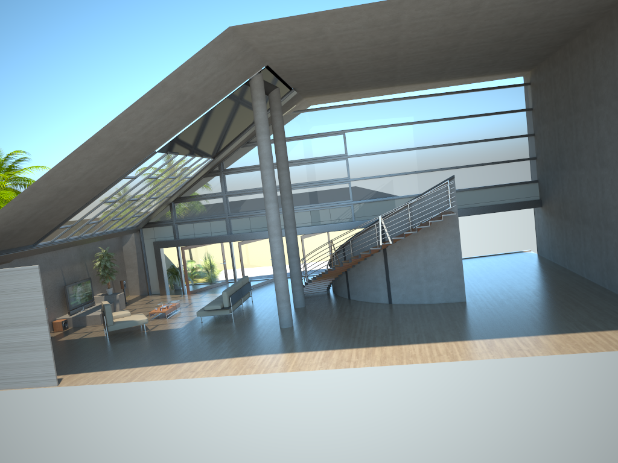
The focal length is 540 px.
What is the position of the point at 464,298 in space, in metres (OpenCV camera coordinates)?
(4.45, 1.93, 15.31)

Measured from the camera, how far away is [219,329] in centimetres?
1547

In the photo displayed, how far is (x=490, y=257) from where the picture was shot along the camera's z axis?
73.2 feet

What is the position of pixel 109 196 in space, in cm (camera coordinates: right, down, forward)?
(-591, -103, 1586)

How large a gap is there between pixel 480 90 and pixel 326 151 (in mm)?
6263

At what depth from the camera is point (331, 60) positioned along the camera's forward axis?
14574 mm

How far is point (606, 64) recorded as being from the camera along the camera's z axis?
44.2ft

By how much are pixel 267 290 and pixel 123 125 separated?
1026 cm

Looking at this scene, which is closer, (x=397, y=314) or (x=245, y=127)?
(x=397, y=314)

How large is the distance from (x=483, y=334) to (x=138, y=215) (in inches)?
538

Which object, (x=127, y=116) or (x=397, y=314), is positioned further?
(x=397, y=314)

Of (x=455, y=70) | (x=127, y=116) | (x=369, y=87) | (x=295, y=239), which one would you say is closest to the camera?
(x=127, y=116)

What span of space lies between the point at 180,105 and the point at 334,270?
261 inches

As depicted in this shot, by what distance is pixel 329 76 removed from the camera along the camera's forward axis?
16.8 m

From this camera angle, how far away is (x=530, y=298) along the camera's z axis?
1489 cm

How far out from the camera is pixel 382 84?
63.2 feet

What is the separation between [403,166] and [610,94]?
26.6 ft

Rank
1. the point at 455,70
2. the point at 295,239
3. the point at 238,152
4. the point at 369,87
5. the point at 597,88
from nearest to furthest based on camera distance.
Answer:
1. the point at 597,88
2. the point at 295,239
3. the point at 455,70
4. the point at 369,87
5. the point at 238,152

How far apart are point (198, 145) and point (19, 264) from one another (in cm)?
667

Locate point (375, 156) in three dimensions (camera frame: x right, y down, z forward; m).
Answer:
(2.52, -2.87, 20.41)

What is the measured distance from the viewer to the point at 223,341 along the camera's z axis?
1412 cm

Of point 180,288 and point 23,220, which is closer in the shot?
point 23,220

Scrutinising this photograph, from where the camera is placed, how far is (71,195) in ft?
45.3
